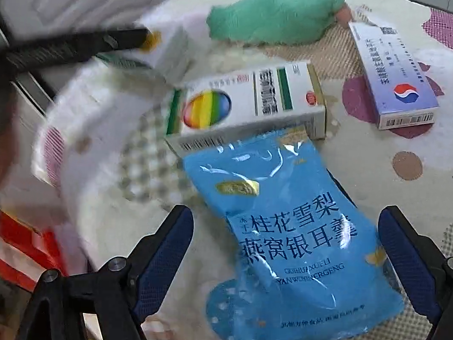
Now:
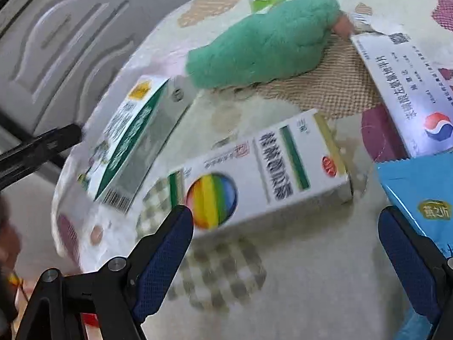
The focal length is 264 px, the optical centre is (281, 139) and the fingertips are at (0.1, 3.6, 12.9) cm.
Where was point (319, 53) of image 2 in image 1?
[320, 30]
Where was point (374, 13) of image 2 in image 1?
[372, 13]
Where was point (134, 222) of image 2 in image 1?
[127, 135]
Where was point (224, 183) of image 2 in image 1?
[222, 98]
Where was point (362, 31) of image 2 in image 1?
[359, 20]
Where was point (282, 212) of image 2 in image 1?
[265, 126]
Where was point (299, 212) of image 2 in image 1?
[279, 133]
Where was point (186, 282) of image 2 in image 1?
[162, 186]
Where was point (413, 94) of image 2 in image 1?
[389, 68]
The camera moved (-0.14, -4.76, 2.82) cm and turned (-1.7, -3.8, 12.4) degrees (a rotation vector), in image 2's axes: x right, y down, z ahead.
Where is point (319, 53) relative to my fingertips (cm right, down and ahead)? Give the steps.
In image 1: (320, 30)
Lens distortion: too large to triangulate
Depth ≈ 18.8 cm
Right of the camera ≈ 2.8 cm
Down from the camera ≈ -6.4 cm
Offset = (right, down, depth) − fingertips = (2.8, -6.4, 18.8) − (0.1, 3.6, 12.9) = (2.7, -10.0, 5.9) cm
Between the fingers? no
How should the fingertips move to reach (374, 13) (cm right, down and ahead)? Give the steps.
In image 1: (372, 13)
Lens distortion: too large to triangulate
Depth ≈ 21.7 cm
Right of the camera ≈ 8.7 cm
Down from the camera ≈ -11.8 cm
Offset = (right, down, depth) − fingertips = (8.7, -11.8, 21.7) − (0.1, 3.6, 12.9) = (8.6, -15.4, 8.8) cm
Between the fingers? no
